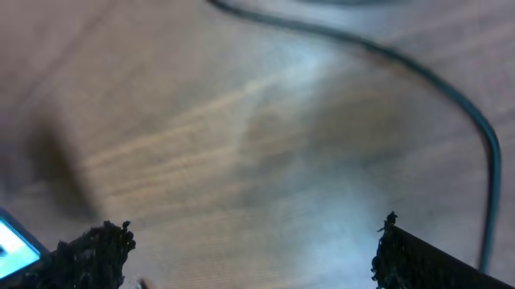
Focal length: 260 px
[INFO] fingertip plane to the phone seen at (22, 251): 78 millimetres
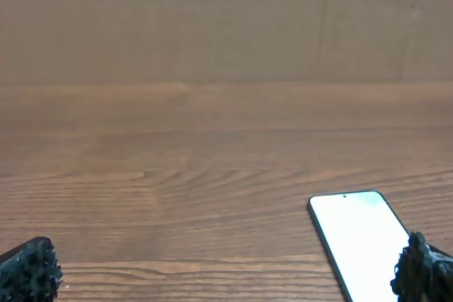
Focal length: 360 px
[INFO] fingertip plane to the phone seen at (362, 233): 176 millimetres
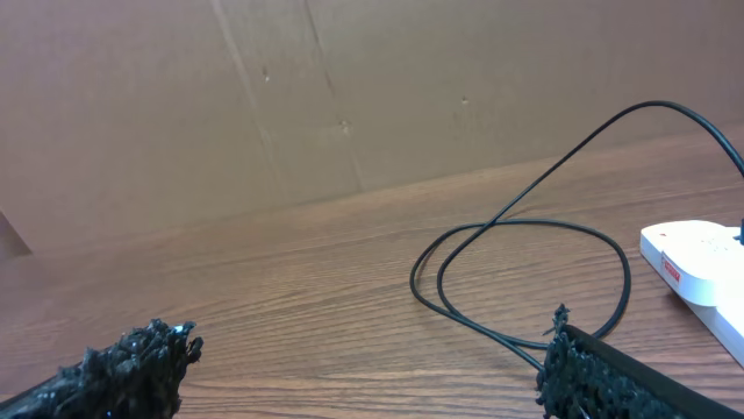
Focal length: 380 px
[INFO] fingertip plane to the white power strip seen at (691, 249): 179 millimetres
